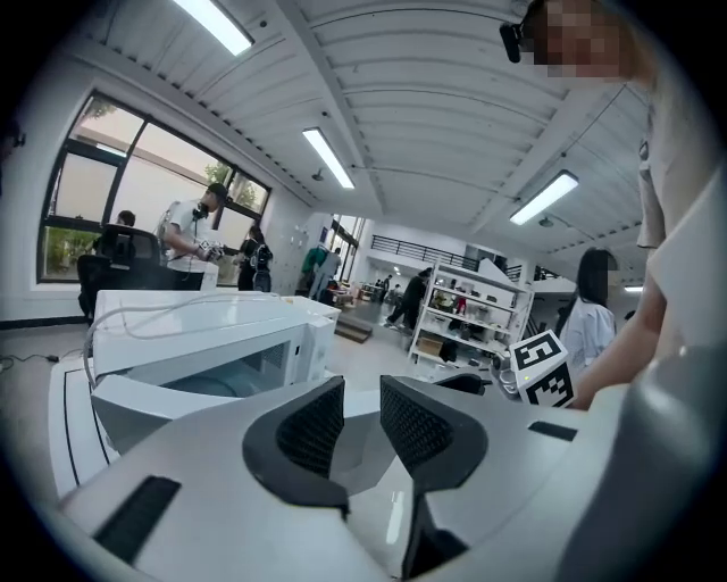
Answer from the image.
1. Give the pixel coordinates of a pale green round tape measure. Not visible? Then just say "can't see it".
can't see it
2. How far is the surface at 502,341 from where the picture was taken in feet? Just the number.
9.7
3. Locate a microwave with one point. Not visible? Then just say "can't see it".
205,340
